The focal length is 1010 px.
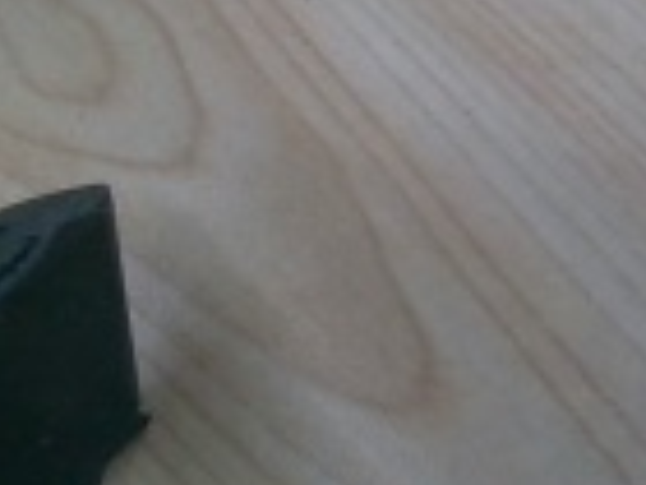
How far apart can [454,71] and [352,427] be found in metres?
0.040

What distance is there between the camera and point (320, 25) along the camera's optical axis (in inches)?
4.55

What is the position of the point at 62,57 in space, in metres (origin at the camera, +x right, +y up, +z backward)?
(-0.029, 0.021, -0.120)

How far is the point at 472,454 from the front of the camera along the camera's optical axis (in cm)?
9.5

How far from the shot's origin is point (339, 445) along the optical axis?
0.098 meters

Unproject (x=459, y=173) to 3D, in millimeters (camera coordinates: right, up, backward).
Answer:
(15, 7, -106)

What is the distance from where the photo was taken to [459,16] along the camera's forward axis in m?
0.113

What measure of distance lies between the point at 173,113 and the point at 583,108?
1.77 inches

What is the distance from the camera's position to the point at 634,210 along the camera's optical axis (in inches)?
3.96

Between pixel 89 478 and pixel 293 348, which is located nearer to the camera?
pixel 89 478

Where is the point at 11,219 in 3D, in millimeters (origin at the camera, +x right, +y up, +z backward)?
(-22, 2, -80)

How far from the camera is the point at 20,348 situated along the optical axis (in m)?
0.072

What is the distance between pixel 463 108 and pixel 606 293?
0.085ft

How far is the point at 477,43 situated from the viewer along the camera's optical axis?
0.111 m

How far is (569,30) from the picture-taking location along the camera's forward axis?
0.110m

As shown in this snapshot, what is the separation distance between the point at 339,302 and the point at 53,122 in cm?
3.9

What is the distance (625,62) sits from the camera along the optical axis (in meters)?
0.107

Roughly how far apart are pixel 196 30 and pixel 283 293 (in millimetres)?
34

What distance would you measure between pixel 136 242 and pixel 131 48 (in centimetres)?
2.4
